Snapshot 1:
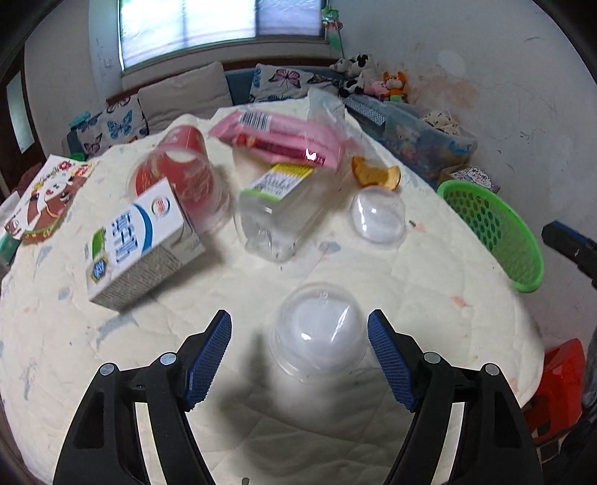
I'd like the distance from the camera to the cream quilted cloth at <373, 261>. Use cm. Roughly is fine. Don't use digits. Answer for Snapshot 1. Twenty centimetres
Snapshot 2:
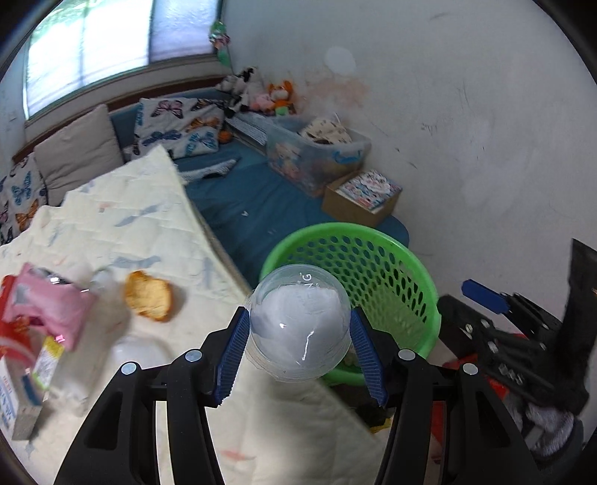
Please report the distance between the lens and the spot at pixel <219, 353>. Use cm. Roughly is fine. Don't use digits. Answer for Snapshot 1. Nine centimetres
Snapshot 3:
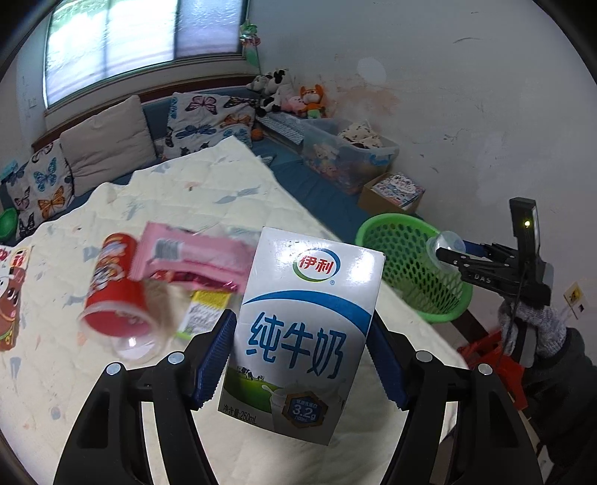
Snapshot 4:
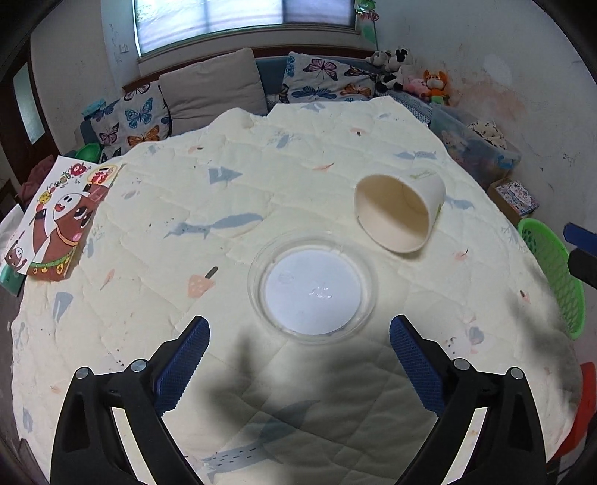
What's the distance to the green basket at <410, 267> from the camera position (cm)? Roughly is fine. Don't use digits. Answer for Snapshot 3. Fifty-five centimetres
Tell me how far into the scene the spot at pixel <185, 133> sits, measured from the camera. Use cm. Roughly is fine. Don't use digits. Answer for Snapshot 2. One hundred thirteen centimetres
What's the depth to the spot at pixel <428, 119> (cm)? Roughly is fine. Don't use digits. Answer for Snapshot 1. Seventy-eight centimetres
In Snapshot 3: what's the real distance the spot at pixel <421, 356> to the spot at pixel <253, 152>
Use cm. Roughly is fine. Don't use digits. One hundred thirty-eight centimetres
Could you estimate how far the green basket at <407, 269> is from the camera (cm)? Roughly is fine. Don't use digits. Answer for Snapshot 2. Thirty-seven centimetres
